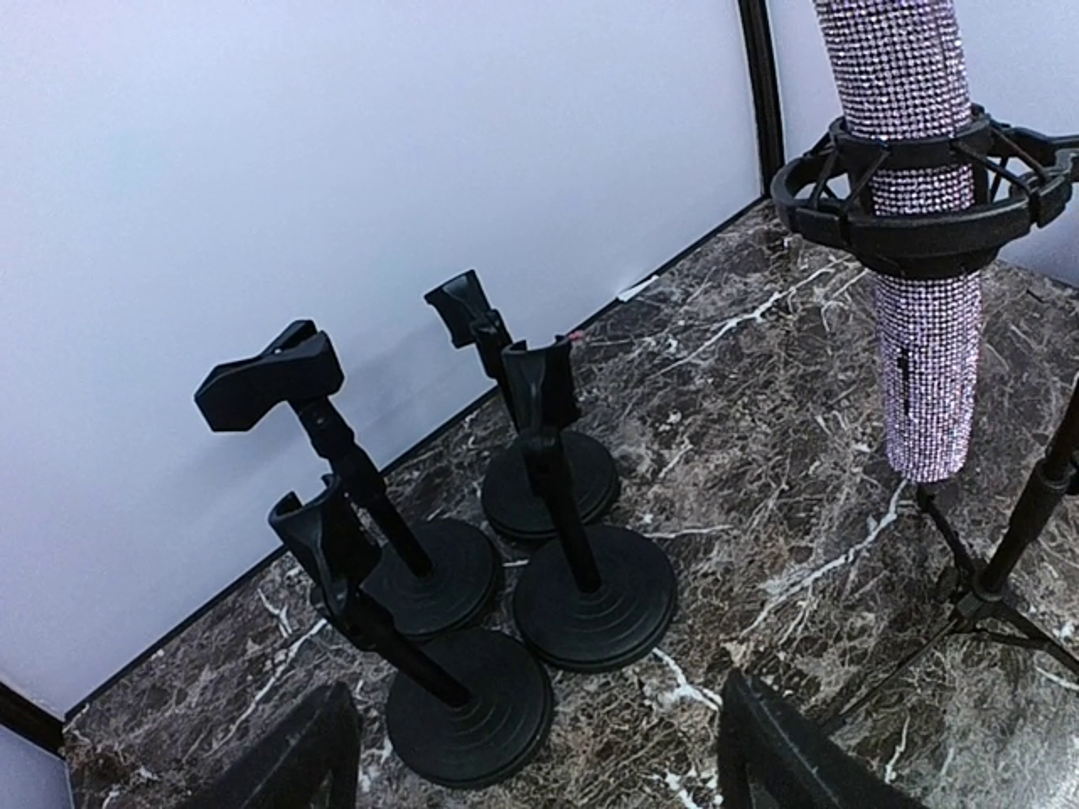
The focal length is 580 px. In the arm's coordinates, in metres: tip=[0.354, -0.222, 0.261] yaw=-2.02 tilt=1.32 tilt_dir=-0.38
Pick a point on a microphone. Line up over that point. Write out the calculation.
Microphone: at (894, 51)
Spot straight below the gripper: below the image
Gap right in the image ≈ 0.113 m
Gap up in the image ≈ 0.099 m
Image right, in the arm's axes = (cos(yaw), sin(yaw)) = (cos(-2.02), sin(-2.02)) = (-0.434, -0.901)
Image up, in the arm's axes = (-sin(yaw), cos(yaw)) = (0.901, -0.434)
Move = gap right × image right + gap up × image up = 0.113 × (-0.434, -0.901) + 0.099 × (0.901, -0.434) = (0.040, -0.145) m
Target = tip + move = (0.354, -0.222) + (0.040, -0.145) = (0.394, -0.367) m
Distance to move = √(0.040² + (-0.145)²) = 0.150 m
Lined up before the move (within 0.02 m)? 0.150 ≥ 0.02, so no
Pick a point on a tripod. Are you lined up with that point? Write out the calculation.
Tripod: at (980, 594)
Spot straight below the gripper: below the image
Gap right in the image ≈ 0.203 m
Gap up in the image ≈ 0.085 m
Image right, in the arm's axes = (cos(yaw), sin(yaw)) = (cos(-2.02), sin(-2.02)) = (-0.434, -0.901)
Image up, in the arm's axes = (-sin(yaw), cos(yaw)) = (0.901, -0.434)
Move = gap right × image right + gap up × image up = 0.203 × (-0.434, -0.901) + 0.085 × (0.901, -0.434) = (-0.012, -0.220) m
Target = tip + move = (0.354, -0.222) + (-0.012, -0.220) = (0.342, -0.442) m
Distance to move = √((-0.012)² + (-0.220)²) = 0.220 m
Lined up (within 0.02 m)? 0.220 ≥ 0.02, so no
